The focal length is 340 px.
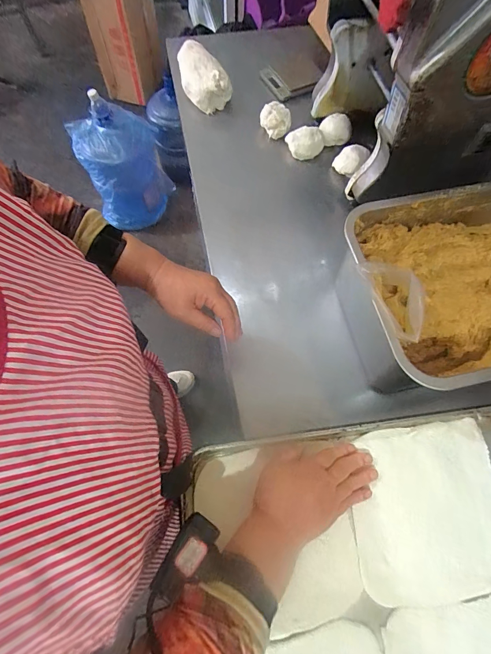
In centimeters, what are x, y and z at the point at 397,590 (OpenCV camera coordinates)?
(17.1, 29.7, 38.1)

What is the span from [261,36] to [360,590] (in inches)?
46.97

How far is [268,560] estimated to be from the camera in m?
0.311

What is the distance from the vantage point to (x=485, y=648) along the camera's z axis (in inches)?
14.21

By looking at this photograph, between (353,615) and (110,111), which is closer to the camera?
(353,615)

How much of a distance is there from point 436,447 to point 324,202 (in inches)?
18.53

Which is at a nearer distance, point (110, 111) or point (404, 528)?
point (404, 528)

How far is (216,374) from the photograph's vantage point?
140.6 centimetres

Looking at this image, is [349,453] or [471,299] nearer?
[349,453]

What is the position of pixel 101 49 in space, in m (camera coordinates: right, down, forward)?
(-0.698, -1.352, 1.645)

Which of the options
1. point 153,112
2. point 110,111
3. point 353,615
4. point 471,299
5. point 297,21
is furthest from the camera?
point 153,112

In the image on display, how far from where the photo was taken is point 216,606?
271 mm

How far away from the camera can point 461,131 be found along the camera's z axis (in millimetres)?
501

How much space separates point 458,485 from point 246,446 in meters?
0.272

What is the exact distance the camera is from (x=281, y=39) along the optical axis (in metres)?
0.858

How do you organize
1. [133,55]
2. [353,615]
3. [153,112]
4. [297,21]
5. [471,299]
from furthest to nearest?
[133,55] → [153,112] → [297,21] → [471,299] → [353,615]

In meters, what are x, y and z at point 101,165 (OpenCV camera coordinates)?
(-0.545, -0.613, 1.284)

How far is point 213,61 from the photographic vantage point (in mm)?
723

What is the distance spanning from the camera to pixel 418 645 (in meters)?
0.363

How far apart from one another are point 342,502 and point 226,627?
17.9cm

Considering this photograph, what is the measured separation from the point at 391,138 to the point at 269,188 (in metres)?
0.280

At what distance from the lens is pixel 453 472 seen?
1.410 ft

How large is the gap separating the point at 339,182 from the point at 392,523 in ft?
1.955
